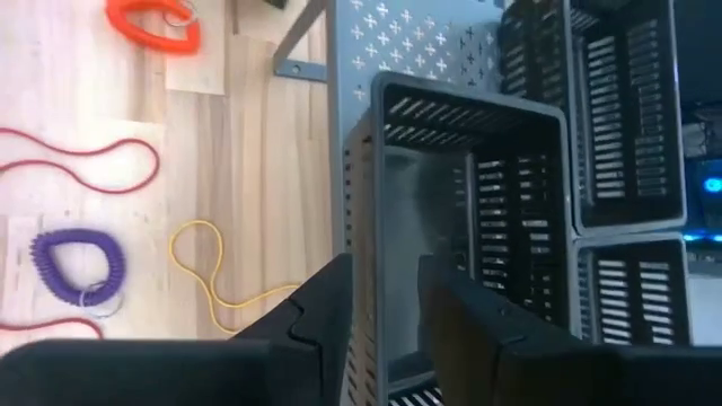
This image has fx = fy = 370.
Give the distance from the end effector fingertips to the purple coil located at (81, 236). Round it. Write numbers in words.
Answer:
twenty-three centimetres
